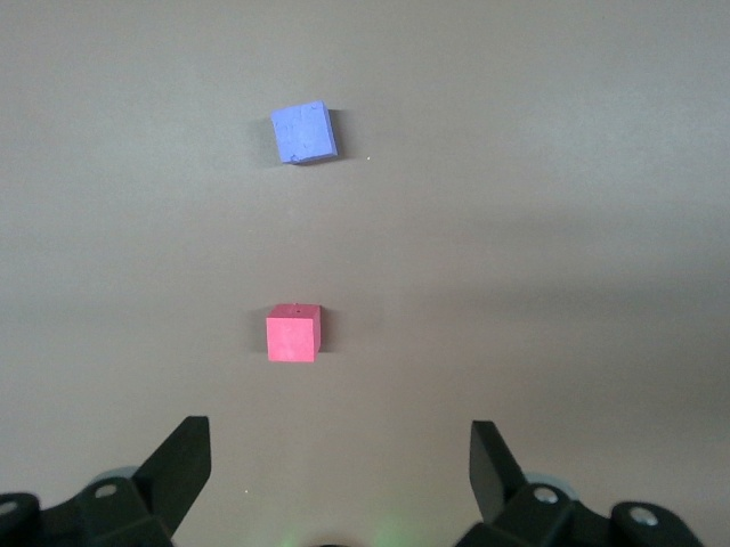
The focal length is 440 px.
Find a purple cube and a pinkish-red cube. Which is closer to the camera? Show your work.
Purple cube: at (303, 132), depth ≈ 50.5 cm
Pinkish-red cube: at (293, 334), depth ≈ 56.0 cm
Comparison: 50.5 < 56.0
Closer: purple cube
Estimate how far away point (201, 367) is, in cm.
63.6
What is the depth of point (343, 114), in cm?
55.4
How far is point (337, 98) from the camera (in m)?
0.550
